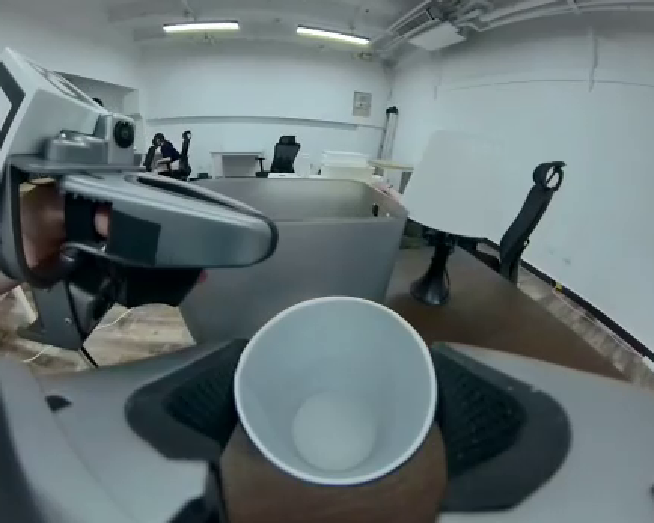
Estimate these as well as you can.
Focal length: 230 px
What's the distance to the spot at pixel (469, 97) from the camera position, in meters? 2.429 meters
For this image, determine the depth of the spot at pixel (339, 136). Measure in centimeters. 474.7 centimeters
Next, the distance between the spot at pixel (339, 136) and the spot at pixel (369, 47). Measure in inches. 82.5 inches
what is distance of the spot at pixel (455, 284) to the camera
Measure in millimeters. 552 millimeters
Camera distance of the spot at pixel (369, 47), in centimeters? 348.4 centimeters
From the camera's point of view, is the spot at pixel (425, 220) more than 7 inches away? yes
